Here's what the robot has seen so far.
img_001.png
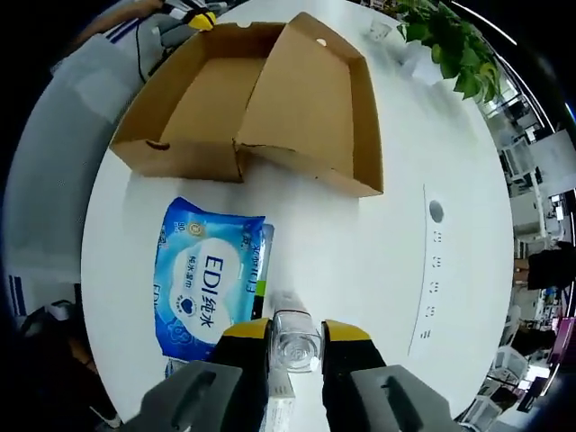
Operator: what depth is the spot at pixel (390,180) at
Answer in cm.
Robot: 25.5
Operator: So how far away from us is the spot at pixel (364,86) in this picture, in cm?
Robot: 22.8
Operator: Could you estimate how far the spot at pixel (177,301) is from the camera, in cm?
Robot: 16.0
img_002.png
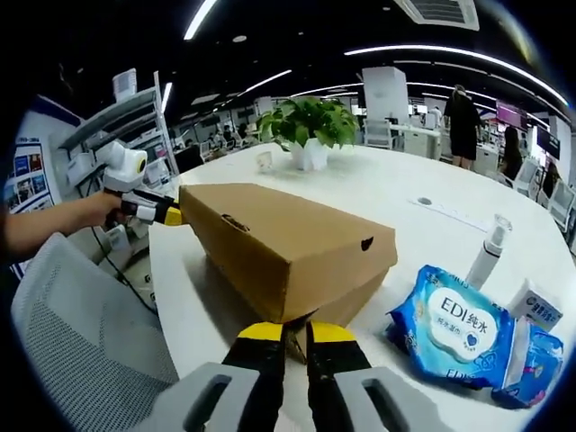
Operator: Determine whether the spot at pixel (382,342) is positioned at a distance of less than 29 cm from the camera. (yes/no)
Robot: Yes
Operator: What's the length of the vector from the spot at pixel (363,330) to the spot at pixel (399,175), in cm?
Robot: 57.1
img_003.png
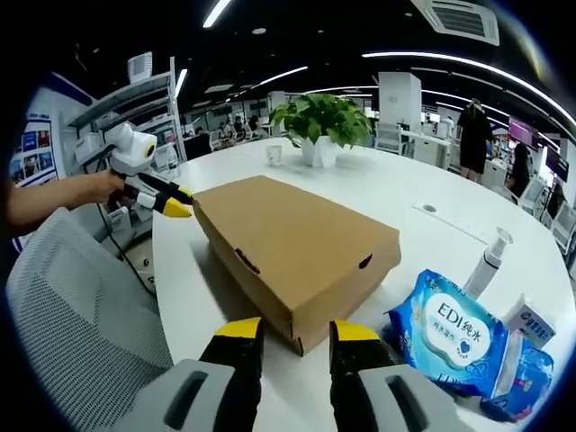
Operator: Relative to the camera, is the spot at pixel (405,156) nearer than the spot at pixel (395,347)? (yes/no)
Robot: No
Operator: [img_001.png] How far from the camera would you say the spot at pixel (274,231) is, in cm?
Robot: 21.7
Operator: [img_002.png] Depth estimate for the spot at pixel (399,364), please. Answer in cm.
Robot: 14.4
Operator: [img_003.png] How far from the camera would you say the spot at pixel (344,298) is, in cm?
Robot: 14.1
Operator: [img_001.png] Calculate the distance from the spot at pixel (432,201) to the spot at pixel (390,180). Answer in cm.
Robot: 10.0
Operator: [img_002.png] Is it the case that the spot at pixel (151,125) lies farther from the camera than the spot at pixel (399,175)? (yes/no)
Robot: Yes
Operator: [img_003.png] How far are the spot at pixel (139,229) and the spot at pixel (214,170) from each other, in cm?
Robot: 180.4
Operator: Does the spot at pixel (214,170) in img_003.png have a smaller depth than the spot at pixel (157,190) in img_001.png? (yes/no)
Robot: No
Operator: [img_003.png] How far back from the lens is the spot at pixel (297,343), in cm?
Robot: 15.0
